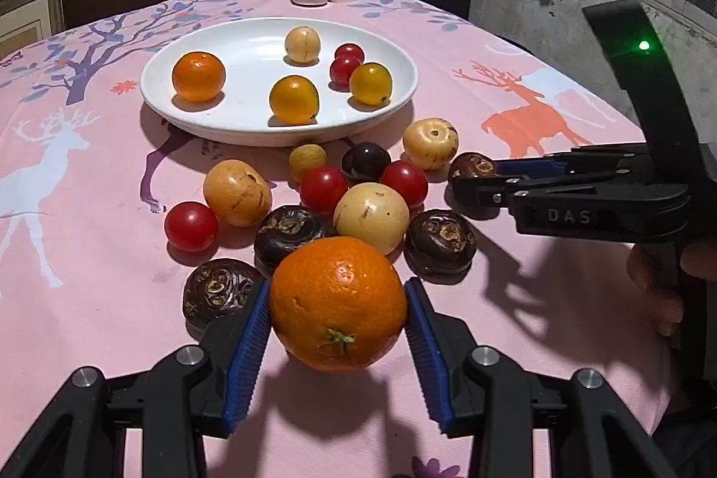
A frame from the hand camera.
<question>Is it the orange at column 336, row 294 or the white plate that's closer to the camera?
a. the white plate b. the orange</question>
<answer>b</answer>
<question>I need the width of the orange at column 336, row 294.
a. 2 cm b. 4 cm</question>
<answer>b</answer>
